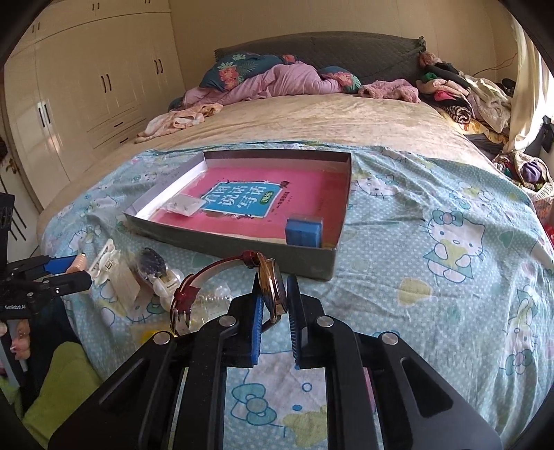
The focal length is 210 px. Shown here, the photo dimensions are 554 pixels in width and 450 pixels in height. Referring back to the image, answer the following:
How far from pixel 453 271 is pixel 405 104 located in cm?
119.9

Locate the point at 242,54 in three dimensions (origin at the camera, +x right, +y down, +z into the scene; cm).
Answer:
(-25.1, -134.9, 123.3)

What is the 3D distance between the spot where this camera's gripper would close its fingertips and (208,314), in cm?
8.2

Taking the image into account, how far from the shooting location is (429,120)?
0.64 metres

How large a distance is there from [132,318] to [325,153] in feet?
1.21

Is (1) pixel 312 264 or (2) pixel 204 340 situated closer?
(2) pixel 204 340

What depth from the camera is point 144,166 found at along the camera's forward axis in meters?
0.54

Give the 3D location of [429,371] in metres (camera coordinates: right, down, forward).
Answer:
(0.048, 0.045, 0.041)

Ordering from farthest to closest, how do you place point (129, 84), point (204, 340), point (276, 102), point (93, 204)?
point (129, 84) → point (276, 102) → point (93, 204) → point (204, 340)

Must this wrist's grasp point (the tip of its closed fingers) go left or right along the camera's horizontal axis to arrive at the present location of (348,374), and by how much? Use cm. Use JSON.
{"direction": "right", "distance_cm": 1.9}

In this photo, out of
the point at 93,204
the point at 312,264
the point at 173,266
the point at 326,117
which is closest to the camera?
the point at 312,264

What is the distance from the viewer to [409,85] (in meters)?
1.06

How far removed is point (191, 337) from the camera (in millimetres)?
68

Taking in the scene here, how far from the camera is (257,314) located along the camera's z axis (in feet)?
0.26

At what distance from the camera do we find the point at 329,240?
0.742ft

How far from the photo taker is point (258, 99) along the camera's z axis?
130.5cm

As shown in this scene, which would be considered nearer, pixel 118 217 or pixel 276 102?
pixel 118 217

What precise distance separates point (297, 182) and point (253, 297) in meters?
0.26

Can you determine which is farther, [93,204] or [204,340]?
[93,204]

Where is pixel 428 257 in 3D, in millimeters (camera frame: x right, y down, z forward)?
(162, 32, 181)

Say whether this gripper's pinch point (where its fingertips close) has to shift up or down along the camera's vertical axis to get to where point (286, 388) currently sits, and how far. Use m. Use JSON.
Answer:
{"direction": "down", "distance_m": 0.085}

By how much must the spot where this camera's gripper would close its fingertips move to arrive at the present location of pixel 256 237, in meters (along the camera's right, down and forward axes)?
(-0.023, -0.024, 0.114)

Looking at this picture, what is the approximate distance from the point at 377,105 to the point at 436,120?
316 millimetres

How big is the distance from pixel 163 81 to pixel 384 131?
2.80 metres

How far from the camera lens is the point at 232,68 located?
1.15m

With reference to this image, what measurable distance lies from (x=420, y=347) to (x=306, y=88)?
1530mm

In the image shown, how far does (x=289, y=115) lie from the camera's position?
2.413 feet
